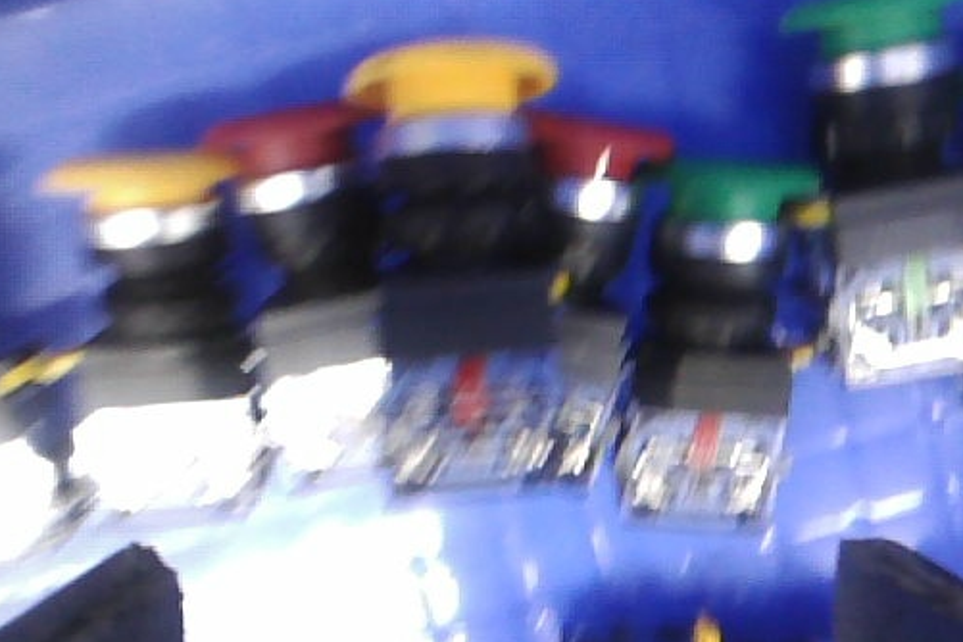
Operator: From which side of the photo should a sideways-moving cover start so that the yellow button located at (435, 77) stays visible longer than the red button located at (581, 147), right or left?
Robot: right
Operator: From the camera's spot, on which side of the yellow button located at (435, 77) should I tell someone to look for the red button located at (581, 147), right or left?
Robot: right
